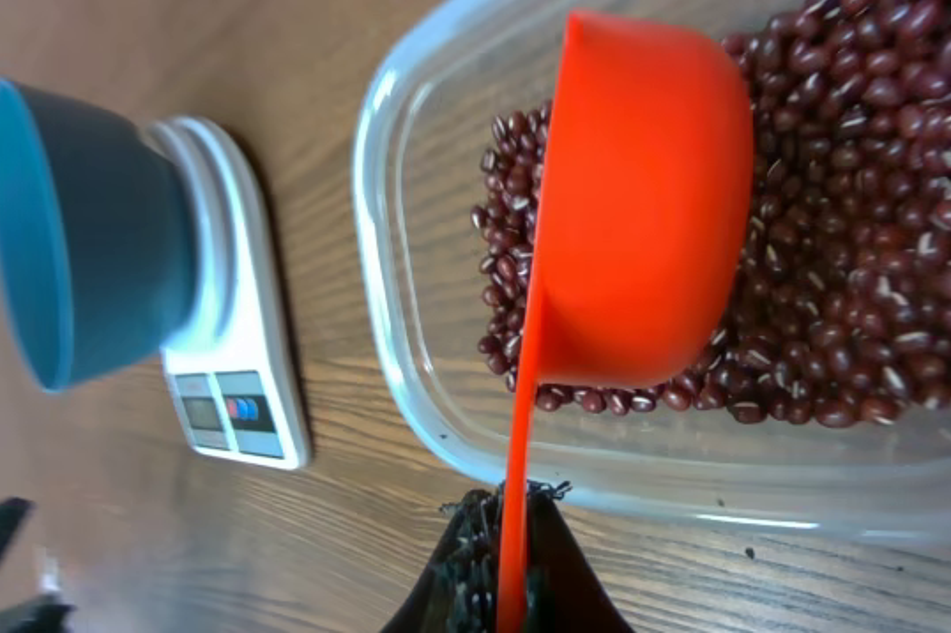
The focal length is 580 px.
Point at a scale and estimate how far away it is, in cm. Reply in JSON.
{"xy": [227, 352], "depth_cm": 34.7}
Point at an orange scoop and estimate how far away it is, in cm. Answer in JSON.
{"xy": [651, 147], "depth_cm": 9.4}
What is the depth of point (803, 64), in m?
0.128
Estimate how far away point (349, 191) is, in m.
0.288
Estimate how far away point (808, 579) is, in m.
0.167
